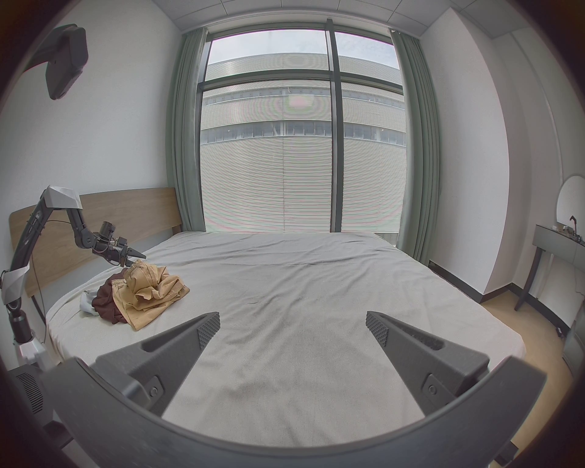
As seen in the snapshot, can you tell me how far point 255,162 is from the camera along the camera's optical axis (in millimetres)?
1467

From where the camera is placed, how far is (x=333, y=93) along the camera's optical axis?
1.216 meters

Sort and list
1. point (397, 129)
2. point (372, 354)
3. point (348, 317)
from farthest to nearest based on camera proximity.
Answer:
point (397, 129) → point (348, 317) → point (372, 354)

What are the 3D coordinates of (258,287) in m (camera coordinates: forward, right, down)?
(0.629, -0.142, 0.221)

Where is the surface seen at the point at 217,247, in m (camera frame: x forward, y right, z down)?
(1.083, -0.543, 0.095)

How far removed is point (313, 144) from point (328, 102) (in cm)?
51.0

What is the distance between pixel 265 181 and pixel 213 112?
99.1 cm

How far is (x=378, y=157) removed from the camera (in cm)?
134.4

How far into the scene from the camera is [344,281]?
2.184ft

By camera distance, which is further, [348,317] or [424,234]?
[424,234]

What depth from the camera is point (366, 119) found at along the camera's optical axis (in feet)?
4.141

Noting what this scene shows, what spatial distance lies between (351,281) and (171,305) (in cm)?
75.0

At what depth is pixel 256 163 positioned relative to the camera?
1.470m

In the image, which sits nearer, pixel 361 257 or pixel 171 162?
pixel 361 257

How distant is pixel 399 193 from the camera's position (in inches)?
55.60

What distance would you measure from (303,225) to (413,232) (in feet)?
3.806

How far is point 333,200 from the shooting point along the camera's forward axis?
1505 millimetres

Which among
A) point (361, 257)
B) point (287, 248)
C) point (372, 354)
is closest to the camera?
point (372, 354)

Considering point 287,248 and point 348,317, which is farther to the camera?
point 287,248

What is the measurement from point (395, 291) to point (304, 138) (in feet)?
4.898

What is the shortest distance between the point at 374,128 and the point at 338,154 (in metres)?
0.506

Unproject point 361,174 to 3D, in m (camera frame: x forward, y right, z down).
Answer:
(1.395, 0.668, -0.579)

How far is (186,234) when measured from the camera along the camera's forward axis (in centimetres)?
136.0
